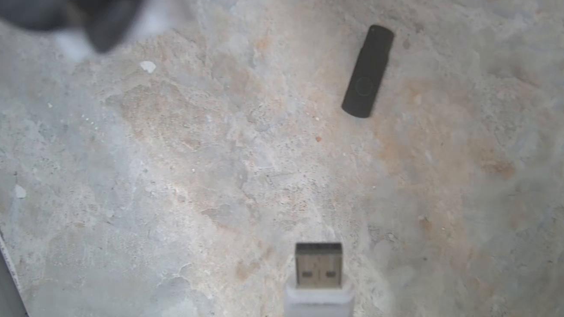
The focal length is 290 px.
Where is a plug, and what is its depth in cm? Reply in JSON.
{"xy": [320, 267], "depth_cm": 8.5}
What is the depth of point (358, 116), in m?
0.190
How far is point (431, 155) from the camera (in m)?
0.194
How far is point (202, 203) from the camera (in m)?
0.191
